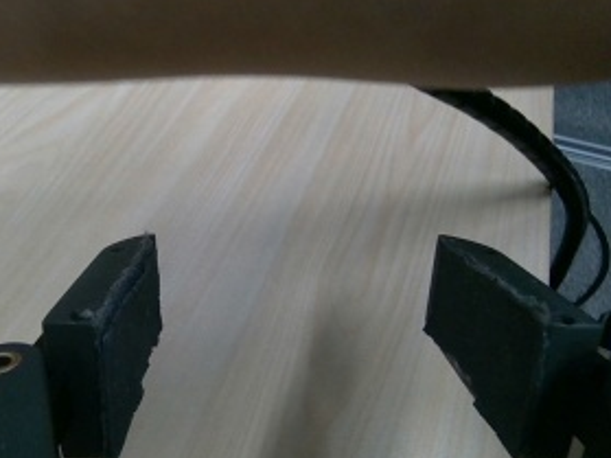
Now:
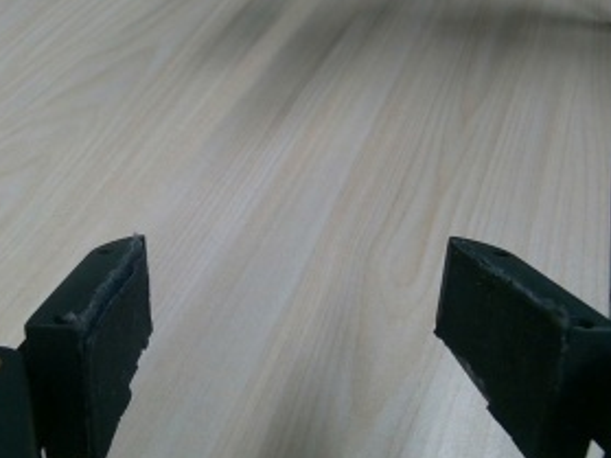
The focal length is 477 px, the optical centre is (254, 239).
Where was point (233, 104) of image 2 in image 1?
[192, 133]
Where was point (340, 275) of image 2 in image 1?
[294, 294]
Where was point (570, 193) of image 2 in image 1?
[512, 204]
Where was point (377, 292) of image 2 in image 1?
[330, 309]
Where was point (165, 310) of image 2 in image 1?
hidden
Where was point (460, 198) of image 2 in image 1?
[409, 214]
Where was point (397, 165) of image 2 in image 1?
[349, 185]
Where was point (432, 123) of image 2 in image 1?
[382, 143]
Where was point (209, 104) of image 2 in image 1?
[169, 134]
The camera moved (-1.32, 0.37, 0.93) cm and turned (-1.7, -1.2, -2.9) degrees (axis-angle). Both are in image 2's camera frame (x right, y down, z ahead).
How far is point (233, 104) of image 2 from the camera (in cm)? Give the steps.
Same point in image 1: (192, 133)
Lens distortion: small
Without the rotation = (192, 133) rotated by (1.7, 1.2, 2.9) degrees = (208, 116)
Disparity in x = 208 - 233 = -25 px
Pixels from centre = 208 - 254 = -46 px
Depth = (focal length · move right - pixels from centre · move ahead) / disparity = (477 · (-1.32) - (-46) · 0.93) / (-25) = (-629.64 - (-42.78)) / (-25) = -586.86 / (-25) = 23.5 cm
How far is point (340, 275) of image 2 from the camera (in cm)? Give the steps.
Same point in image 1: (294, 294)
Lens distortion: small
Without the rotation = (294, 294) rotated by (1.7, 1.2, 2.9) degrees = (301, 282)
Disparity in x = 301 - 340 = -39 px
Pixels from centre = 301 - 254 = 47 px
Depth = (focal length · move right - pixels from centre · move ahead) / disparity = (477 · (-1.32) - 47 · 0.93) / (-39) = (-629.64 - 43.71) / (-39) = -673.35 / (-39) = 17.3 cm
